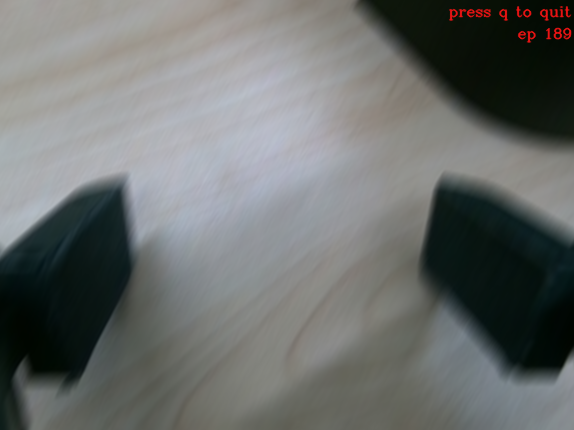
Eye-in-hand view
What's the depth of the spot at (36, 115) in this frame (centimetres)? 11.3 cm
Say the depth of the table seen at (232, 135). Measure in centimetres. 11.6 cm
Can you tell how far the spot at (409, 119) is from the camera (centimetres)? 12.4 cm
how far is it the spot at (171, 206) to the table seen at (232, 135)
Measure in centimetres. 2.9 cm
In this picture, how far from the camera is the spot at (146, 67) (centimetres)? 12.5 cm
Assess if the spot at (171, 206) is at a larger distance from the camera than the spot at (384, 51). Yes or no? no
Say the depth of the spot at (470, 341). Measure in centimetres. 9.7 cm
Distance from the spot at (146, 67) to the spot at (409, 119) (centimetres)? 8.6 cm
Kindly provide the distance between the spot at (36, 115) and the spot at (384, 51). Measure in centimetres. 11.5 cm
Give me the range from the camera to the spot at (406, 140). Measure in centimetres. 12.0 cm
